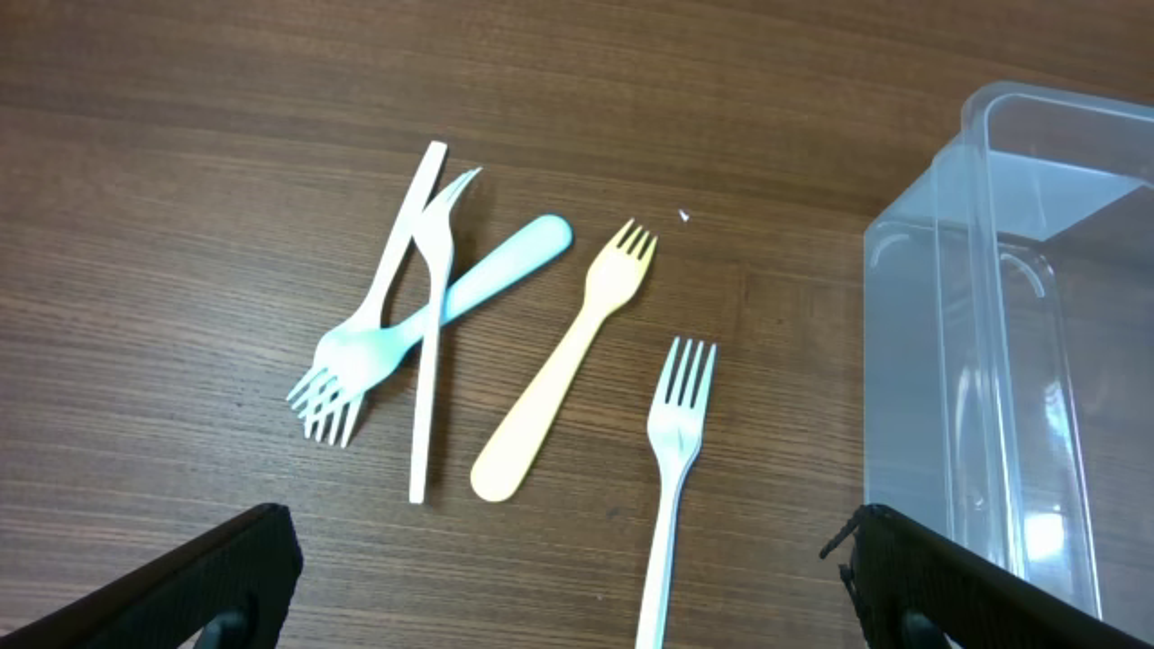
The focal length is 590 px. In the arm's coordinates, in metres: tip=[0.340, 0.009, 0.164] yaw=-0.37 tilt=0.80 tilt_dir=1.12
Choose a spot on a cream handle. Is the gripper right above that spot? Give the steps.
Cream handle: at (507, 457)
Going straight down, the gripper lands at: (543, 535)
Gap right in the image ≈ -0.017 m
Gap up in the image ≈ 0.033 m
Image right, in the arm's axes = (cos(yaw), sin(yaw)) = (cos(-0.37), sin(-0.37)) = (0.932, -0.362)
Image up, in the arm's axes = (-sin(yaw), cos(yaw)) = (0.362, 0.932)
Move = gap right * image right + gap up * image up = -0.017 * (0.932, -0.362) + 0.033 * (0.362, 0.932) = (-0.004, 0.037) m
New position = tip + move = (0.340, 0.009) + (-0.004, 0.037) = (0.336, 0.046) m
Length of the move = sqrt((-0.004)^2 + 0.037^2) = 0.037 m
Lined up (within 0.02 m)? 0.037 >= 0.02, so no
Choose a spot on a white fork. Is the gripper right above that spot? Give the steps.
White fork: at (678, 408)
Going straight down, the gripper lands at: (543, 535)
Gap right in the image ≈ 0.063 m
Gap up in the image ≈ 0.058 m
Image right, in the arm's axes = (cos(yaw), sin(yaw)) = (cos(-0.37), sin(-0.37)) = (0.932, -0.362)
Image up, in the arm's axes = (-sin(yaw), cos(yaw)) = (0.362, 0.932)
Move = gap right * image right + gap up * image up = 0.063 * (0.932, -0.362) + 0.058 * (0.362, 0.932) = (0.080, 0.031) m
New position = tip + move = (0.340, 0.009) + (0.080, 0.031) = (0.420, 0.040) m
Length of the move = sqrt(0.080^2 + 0.031^2) = 0.086 m
Lined up (within 0.02 m)? 0.086 >= 0.02, so no
